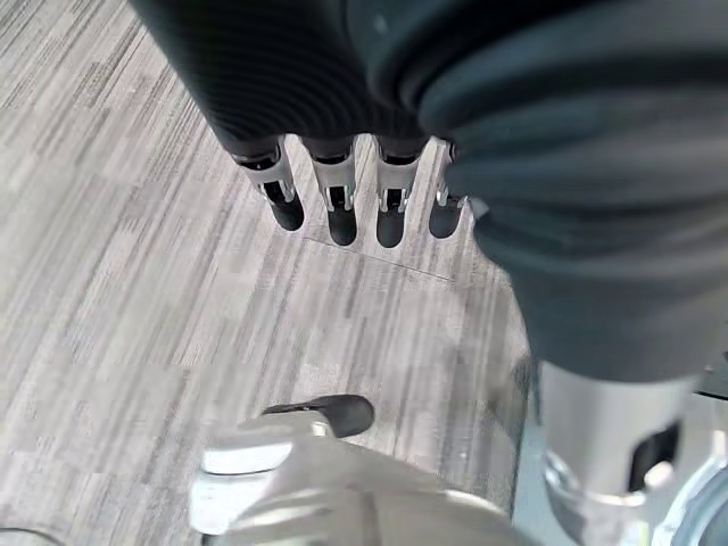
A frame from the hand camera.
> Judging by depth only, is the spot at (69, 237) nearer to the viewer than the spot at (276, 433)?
no
